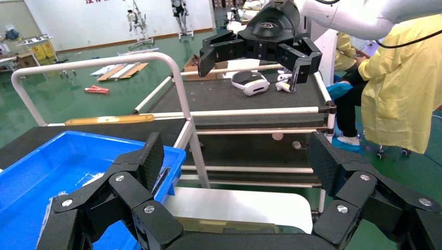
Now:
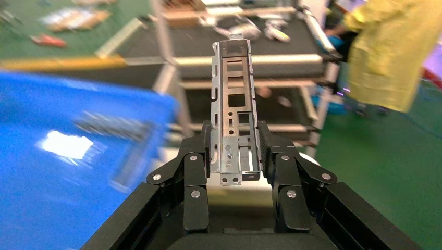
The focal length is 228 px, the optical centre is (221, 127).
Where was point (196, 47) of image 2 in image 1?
[215, 99]
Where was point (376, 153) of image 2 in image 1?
hidden
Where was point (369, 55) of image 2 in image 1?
[378, 102]
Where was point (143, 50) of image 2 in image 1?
[172, 102]
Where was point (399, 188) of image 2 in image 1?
hidden
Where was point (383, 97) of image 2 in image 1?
[399, 139]
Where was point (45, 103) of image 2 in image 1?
[104, 154]
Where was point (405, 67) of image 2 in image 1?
[414, 111]
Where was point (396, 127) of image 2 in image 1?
[418, 168]
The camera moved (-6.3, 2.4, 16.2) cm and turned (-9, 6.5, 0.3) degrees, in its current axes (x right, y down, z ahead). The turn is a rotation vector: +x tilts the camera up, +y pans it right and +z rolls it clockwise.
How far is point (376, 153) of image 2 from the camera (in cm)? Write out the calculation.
In image 1: hidden, so can't triangulate
Depth by eye ≈ 159.8 cm
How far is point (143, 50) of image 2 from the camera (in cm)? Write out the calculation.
In image 1: (172, 102)
Lens distortion: small
Corrected for the turn = (172, 102) rotated by (9, -6.5, -0.3) degrees = (142, 64)
Disparity in y = 64 - 50 = 14 px
Pixels from centre = 64 - 127 = -63 px
Depth = (focal length · move down - pixels from centre · move ahead) / disparity = (228 · 2.4 - (-63) · 16.2) / 14 = (547.2 - (-1020.6)) / 14 = 1567.8 / 14 = 112.0 cm
